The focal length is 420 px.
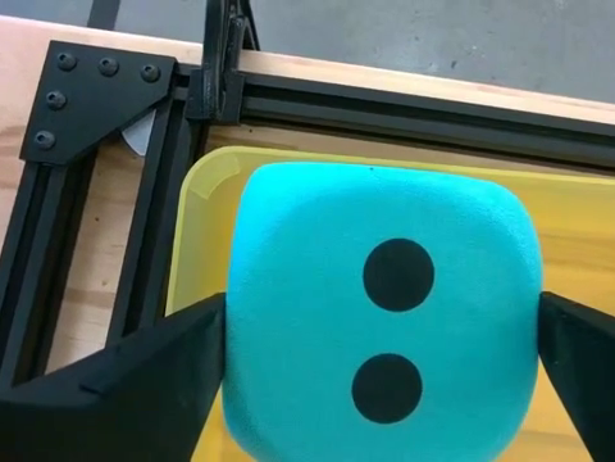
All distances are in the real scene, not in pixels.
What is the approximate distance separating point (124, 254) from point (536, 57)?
1.123 metres

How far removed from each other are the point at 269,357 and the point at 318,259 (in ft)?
0.082

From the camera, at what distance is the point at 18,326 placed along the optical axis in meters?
0.194

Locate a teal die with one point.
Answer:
[381, 326]

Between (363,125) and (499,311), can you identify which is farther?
(363,125)

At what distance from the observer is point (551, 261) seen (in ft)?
0.658

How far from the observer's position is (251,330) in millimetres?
97

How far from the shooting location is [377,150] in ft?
0.687

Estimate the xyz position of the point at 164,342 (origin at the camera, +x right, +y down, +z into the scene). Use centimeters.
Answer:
(-2.6, 2.0, 7.8)

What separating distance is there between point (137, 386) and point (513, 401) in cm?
8.1

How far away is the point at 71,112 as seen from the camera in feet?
0.667

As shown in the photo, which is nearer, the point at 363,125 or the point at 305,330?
the point at 305,330

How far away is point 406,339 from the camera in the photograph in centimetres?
9.5

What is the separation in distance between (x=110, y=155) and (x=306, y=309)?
0.561 ft

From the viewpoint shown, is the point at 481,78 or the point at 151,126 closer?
the point at 151,126

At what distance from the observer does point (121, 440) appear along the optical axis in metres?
0.065

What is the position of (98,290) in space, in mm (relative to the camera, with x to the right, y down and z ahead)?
(-101, 29, 211)

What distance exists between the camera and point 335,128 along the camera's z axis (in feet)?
0.686
